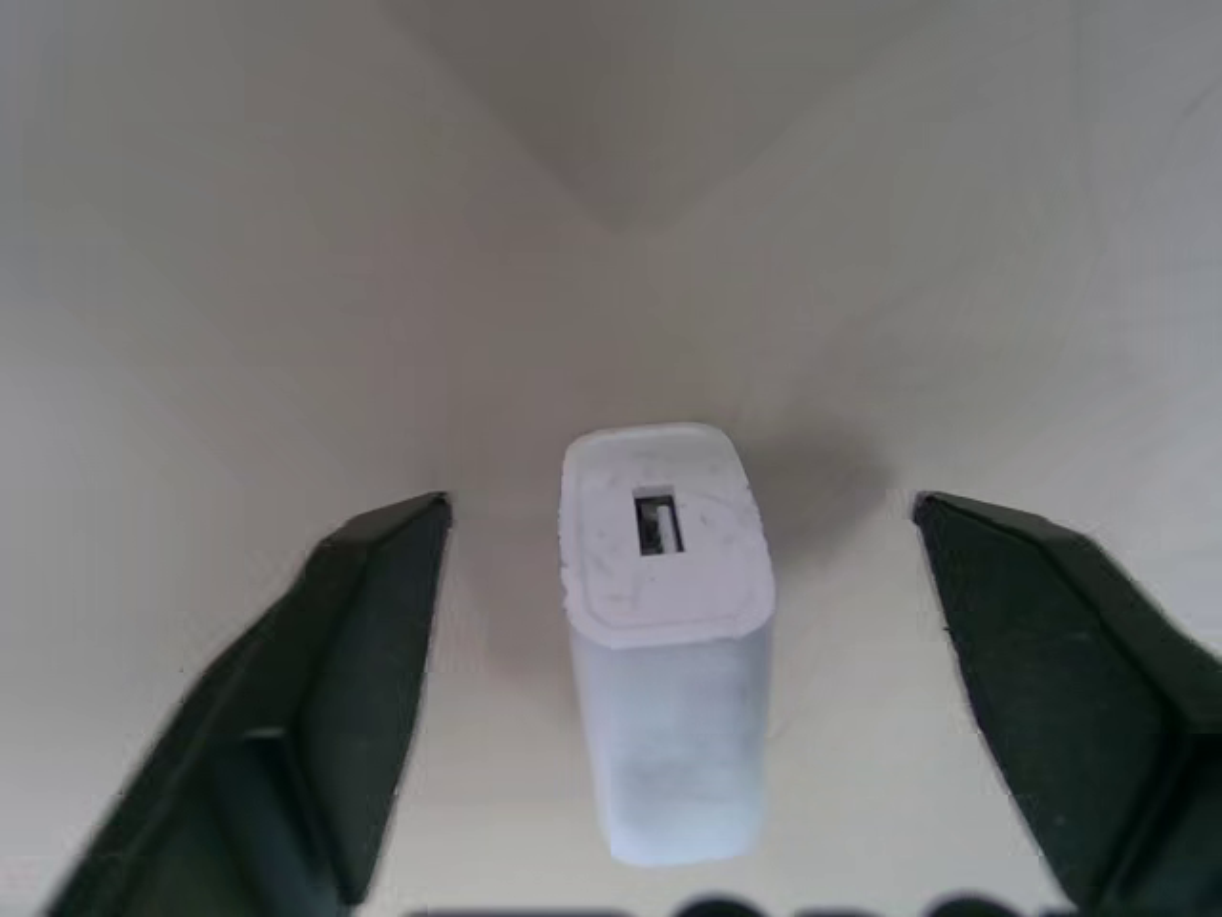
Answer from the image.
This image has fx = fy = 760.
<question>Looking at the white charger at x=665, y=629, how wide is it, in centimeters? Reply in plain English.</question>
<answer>The white charger at x=665, y=629 is approximately 2.1 cm in width.</answer>
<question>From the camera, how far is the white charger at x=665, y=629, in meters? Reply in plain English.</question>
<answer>The camera is separated from the white charger at x=665, y=629 by 0.081 m.</answer>
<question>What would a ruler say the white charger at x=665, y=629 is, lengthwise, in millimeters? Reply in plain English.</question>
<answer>From one end to the other, the white charger at x=665, y=629 is roughly 60 mm.</answer>
